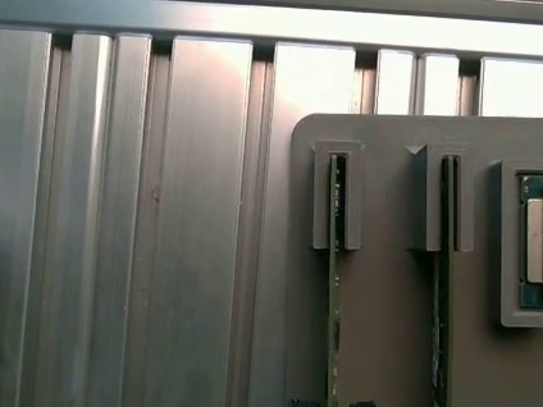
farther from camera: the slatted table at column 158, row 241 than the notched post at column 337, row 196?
yes
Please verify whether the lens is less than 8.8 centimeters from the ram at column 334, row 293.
no
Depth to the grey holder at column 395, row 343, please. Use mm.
178 millimeters
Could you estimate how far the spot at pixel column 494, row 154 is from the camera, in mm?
180 millimeters
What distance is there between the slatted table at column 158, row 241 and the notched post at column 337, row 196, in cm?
7.5 centimeters
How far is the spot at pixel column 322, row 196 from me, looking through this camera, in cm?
16.5 centimeters
